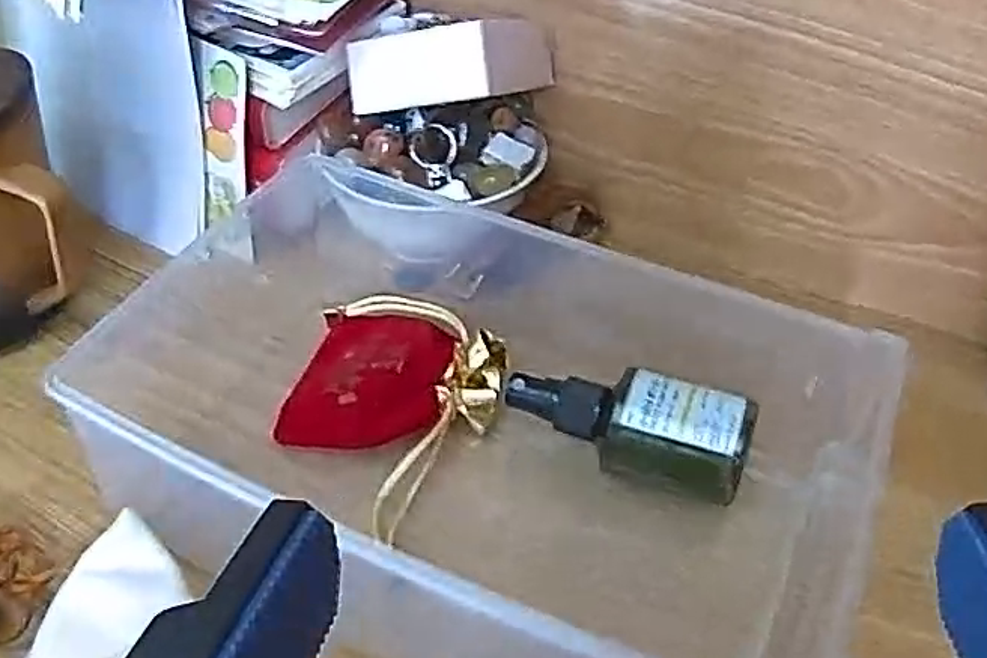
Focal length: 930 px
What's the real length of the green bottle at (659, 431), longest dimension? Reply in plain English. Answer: 4in or so.
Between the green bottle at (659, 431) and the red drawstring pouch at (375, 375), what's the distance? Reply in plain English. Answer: Around 4in, point to point.
